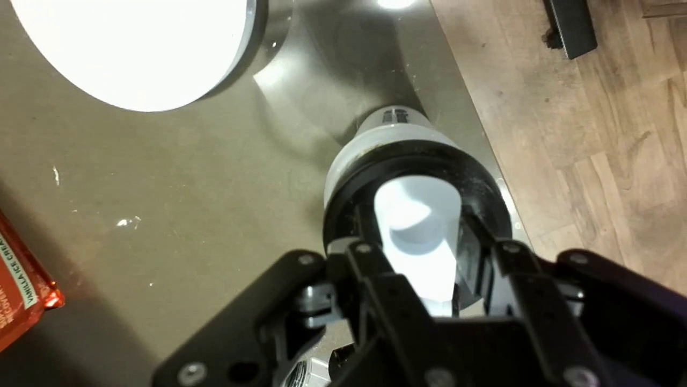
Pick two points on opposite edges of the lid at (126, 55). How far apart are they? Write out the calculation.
Real size ≈ 13.9 cm
Edge pixels: (44, 55), (240, 55)
Size in pixels = 240 - 44 = 196 px
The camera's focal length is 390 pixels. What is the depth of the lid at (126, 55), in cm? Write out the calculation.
Distance from the camera = focal length × real size / size in pixels = 390 × 13.9 / 196 = 27.7 cm
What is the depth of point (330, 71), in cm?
33.2
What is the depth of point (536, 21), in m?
1.17
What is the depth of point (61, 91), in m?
0.36
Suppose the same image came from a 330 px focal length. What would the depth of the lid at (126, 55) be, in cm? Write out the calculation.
Distance from the camera = focal length × real size / size in pixels = 330 × 13.9 / 196 = 23.4 cm
